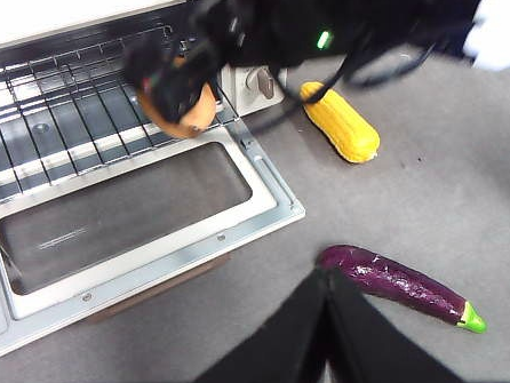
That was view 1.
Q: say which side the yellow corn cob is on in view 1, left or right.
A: right
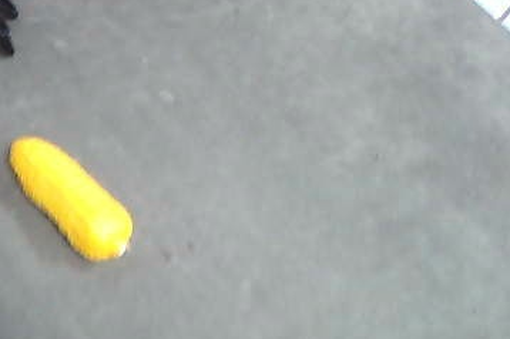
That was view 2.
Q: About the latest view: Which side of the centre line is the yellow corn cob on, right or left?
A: left
